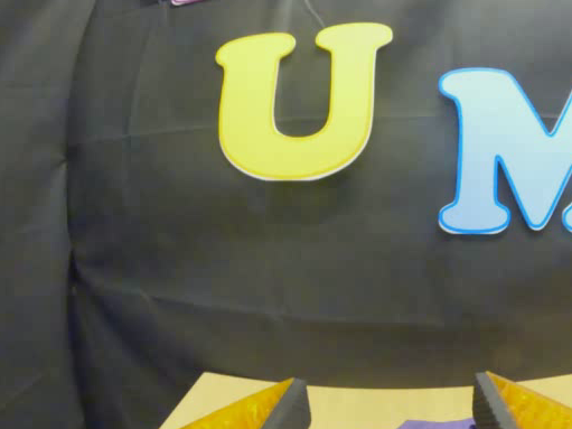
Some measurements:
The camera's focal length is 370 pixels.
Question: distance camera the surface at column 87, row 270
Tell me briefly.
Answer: In camera coordinates, the surface at column 87, row 270 has a depth of 90.8 cm.

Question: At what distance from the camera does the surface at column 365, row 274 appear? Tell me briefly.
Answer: Measured from the camera, the surface at column 365, row 274 is 63.2 cm away.

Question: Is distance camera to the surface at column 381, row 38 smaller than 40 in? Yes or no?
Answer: Yes

